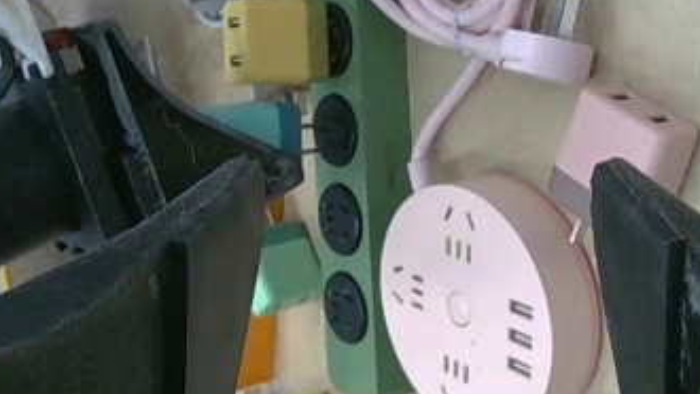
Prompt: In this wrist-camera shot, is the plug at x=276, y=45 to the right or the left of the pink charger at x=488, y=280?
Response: left

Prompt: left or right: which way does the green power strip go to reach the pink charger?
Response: right

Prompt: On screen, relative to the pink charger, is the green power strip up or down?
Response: up

